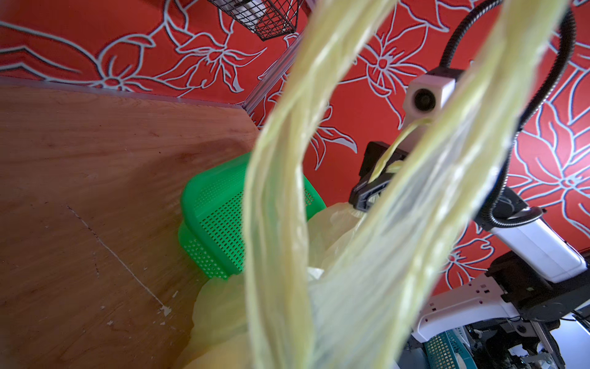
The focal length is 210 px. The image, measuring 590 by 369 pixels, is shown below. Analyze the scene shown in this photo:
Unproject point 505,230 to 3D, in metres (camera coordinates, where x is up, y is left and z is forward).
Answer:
(-0.066, -0.281, 0.280)

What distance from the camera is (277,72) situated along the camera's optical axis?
2.414ft

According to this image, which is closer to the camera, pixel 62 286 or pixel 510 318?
pixel 62 286

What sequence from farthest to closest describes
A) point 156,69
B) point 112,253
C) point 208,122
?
point 208,122 → point 156,69 → point 112,253

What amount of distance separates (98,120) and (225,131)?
29.0 centimetres

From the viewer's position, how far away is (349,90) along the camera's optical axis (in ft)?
2.261

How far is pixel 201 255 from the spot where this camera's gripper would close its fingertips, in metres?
0.265

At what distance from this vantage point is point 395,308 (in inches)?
5.90

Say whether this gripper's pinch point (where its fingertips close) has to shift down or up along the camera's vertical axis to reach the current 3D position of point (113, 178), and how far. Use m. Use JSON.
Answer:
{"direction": "up", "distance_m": 0.050}

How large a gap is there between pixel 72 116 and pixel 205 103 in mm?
319

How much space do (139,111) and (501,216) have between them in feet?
2.082

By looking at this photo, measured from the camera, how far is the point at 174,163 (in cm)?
41.2

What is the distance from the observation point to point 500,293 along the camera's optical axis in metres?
0.343

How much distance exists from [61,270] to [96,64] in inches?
12.61

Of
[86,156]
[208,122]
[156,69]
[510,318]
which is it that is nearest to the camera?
[86,156]

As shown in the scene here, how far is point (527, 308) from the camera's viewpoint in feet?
1.021

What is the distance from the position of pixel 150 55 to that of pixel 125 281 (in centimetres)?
38.9

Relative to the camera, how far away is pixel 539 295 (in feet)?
0.997

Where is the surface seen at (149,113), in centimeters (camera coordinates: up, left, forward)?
(12.6, 31.1, 42.9)

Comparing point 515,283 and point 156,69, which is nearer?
point 515,283

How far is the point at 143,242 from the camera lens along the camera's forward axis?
11.73 inches

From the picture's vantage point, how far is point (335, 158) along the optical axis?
0.755 meters

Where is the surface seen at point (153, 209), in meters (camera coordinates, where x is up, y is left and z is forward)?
(-0.047, 0.234, 0.334)

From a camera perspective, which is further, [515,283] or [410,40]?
[410,40]

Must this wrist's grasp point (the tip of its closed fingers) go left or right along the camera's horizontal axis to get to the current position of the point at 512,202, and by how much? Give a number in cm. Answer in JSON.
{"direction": "right", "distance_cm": 29.0}

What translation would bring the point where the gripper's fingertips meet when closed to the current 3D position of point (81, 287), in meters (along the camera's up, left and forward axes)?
(-0.063, 0.242, 0.135)

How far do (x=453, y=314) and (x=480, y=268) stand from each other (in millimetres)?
448
